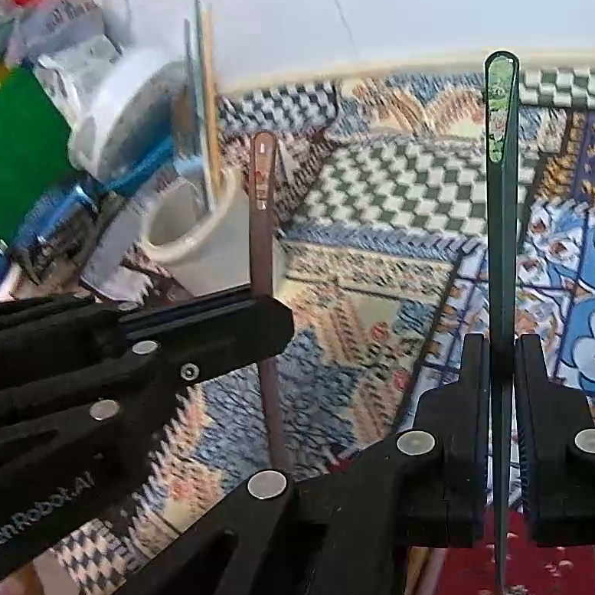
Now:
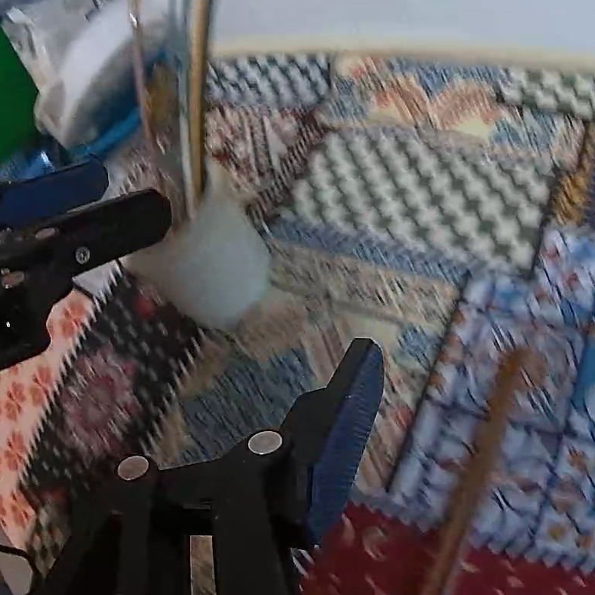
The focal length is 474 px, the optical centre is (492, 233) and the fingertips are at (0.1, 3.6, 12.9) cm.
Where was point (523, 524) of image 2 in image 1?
[515, 476]
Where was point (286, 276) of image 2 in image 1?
[299, 270]
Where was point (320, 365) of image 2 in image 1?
[329, 342]
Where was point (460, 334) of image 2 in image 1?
[454, 304]
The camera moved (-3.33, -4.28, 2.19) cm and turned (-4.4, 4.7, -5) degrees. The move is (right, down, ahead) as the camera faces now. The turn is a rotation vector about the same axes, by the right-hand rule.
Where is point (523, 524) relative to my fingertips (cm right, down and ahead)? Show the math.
Same point in image 1: (515, 476)
Lens distortion: too large to triangulate
Estimated depth ≈ 21.7 cm
Right of the camera ≈ 1.6 cm
Down from the camera ≈ 15.4 cm
Offset = (right, down, depth) - fingertips = (1.6, 15.4, 21.7) - (0.1, 3.6, 12.9) = (1.5, 11.8, 8.8) cm
Between the fingers? no
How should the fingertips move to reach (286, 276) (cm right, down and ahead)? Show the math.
Same point in image 1: (299, 270)
Lens distortion: noticeable, but triangulation still works here
With the camera's turn undone = (299, 270) rotated by (4.4, -4.7, 5) degrees = (251, 215)
Disparity in y = 215 - 276 = -61 px
Pixels from centre = 215 - 233 = -18 px
Depth = (focal length × move down - pixels from centre × move ahead) / disparity = (474 × (-4.28) - (-18) × 2.19) / (-61) = (-2028.72 - (-39.42)) / (-61) = -1989.3 / (-61) = 32.6 cm
Right of the camera ≈ -15.2 cm
Down from the camera ≈ 3.2 cm
Offset = (right, down, depth) - fingertips = (-15.2, 3.2, 32.6) - (0.1, 3.6, 12.9) = (-15.3, -0.4, 19.7) cm
Between the fingers? no
